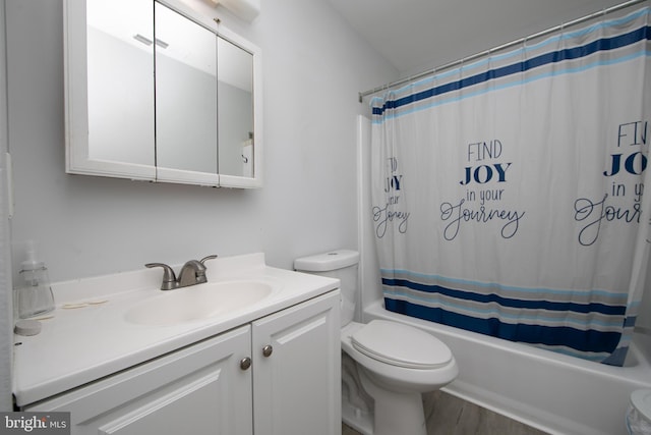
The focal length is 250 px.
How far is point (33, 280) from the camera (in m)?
0.64
